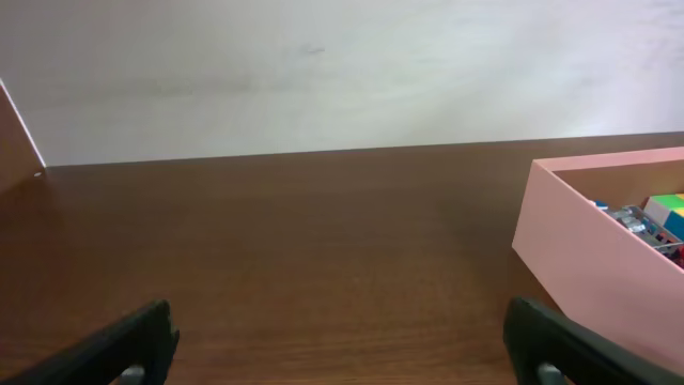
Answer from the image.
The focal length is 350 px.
(1) Given the spot at pixel (456, 138) and the box at (587, 251), return the one closer to the camera. Tell me briefly.
Solution: I'd say the box at (587, 251).
(2) The spot at pixel (456, 138) from the box at (587, 251), distance? Tell me briefly.
Solution: It comes to 37.9 cm.
(3) Tell me how far into the scene the spot at pixel (241, 184) sits, measured from the camera. Tell me briefly.
Solution: The spot at pixel (241, 184) sits about 53.1 cm away.
(4) How far is the spot at pixel (347, 34) from where the picture was taken? Tell me briefly.
Solution: Depth: 53.4 cm.
